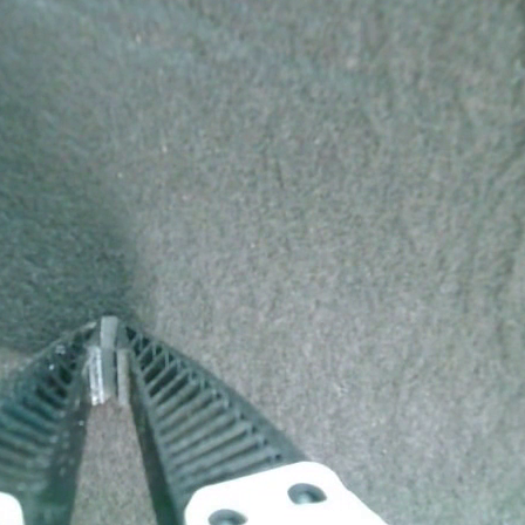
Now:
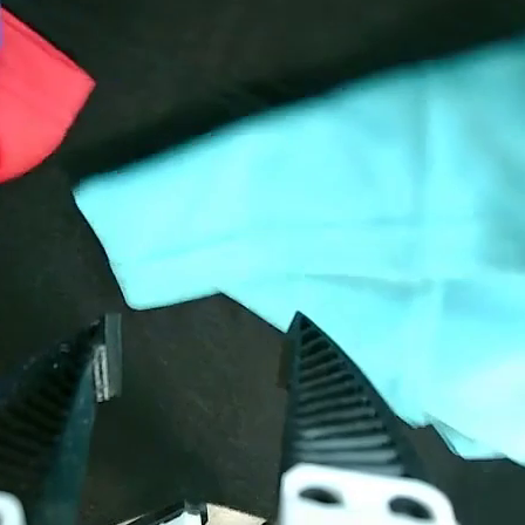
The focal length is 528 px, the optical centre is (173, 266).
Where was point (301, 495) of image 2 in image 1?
on the gripper
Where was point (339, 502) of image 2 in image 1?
on the gripper
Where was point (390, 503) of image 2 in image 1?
on the gripper
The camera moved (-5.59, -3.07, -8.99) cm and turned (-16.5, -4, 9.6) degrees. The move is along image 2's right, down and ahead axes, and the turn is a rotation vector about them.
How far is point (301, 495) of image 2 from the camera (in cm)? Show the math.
Match in image 1: it moves with the camera, so can't triangulate
Depth by eye ≈ 7.6 cm
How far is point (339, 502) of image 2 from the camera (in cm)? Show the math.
Match in image 1: it moves with the camera, so can't triangulate
Depth by eye ≈ 7.5 cm
